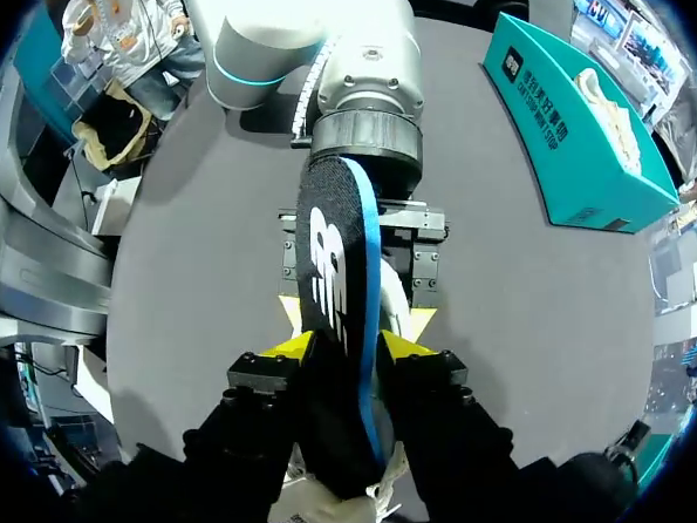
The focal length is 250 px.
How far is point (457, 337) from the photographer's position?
0.715 ft

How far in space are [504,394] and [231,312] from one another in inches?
11.81

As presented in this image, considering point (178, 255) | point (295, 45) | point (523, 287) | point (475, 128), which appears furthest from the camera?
point (475, 128)

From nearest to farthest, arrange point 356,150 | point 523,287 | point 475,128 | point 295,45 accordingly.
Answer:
point 356,150 < point 295,45 < point 523,287 < point 475,128

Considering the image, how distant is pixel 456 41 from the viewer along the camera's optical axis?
368 millimetres

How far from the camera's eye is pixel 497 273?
231mm

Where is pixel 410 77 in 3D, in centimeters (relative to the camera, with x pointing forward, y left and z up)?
(15.7, -5.1, 14.7)

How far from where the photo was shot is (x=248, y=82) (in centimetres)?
19.6

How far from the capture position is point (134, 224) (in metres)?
0.273

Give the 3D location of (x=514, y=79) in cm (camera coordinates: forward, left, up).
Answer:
(24.8, -27.0, 28.4)

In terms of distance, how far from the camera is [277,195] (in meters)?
0.267

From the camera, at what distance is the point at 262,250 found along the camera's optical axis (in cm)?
25.1

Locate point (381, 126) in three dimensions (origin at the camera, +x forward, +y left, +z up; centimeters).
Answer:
(10.9, -1.6, 6.7)

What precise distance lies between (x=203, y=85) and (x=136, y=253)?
0.372 meters

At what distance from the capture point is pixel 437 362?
0.083 meters

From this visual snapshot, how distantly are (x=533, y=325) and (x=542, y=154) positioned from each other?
0.223m

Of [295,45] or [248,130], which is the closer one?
[295,45]

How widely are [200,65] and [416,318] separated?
3.977 feet

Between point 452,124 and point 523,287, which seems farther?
point 452,124

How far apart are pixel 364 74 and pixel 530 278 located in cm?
26.4

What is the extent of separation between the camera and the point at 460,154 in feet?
0.893

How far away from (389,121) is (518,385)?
0.276 m
